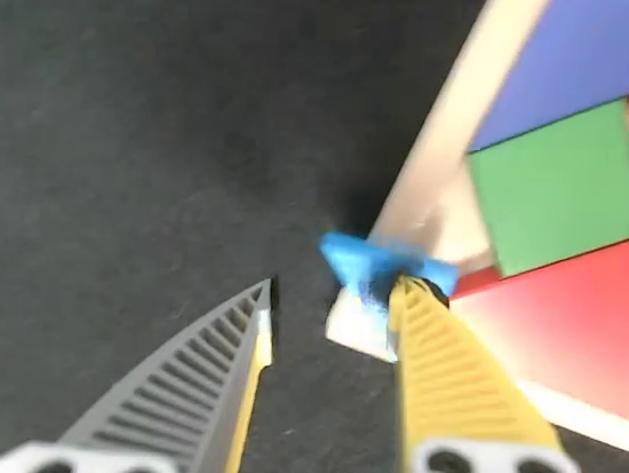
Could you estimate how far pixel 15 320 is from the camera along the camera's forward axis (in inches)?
5.92

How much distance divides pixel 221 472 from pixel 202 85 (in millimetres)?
82

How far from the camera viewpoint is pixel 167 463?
0.074m

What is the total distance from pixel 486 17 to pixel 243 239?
78 millimetres

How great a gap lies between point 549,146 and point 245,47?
0.239 feet

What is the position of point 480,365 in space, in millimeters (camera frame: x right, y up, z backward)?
(31, -24, -98)

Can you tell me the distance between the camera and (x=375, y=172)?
0.129 m

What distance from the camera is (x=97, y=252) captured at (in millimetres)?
140

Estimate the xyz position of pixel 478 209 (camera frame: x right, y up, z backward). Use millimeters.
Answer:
(41, 7, -130)

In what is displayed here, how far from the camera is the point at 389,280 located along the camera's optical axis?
0.424ft

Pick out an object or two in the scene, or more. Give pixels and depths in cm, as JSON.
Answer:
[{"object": "tray", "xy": [443, 96], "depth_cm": 11.8}, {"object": "blue triangle", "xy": [375, 262], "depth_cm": 12.6}]

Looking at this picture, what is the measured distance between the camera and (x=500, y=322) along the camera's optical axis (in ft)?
0.452

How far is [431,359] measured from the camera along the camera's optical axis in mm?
101

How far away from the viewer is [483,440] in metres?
0.080

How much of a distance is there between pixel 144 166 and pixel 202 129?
18 mm

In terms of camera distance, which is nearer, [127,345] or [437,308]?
[437,308]

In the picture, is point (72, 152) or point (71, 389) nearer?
point (72, 152)

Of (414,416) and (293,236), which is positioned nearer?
(414,416)
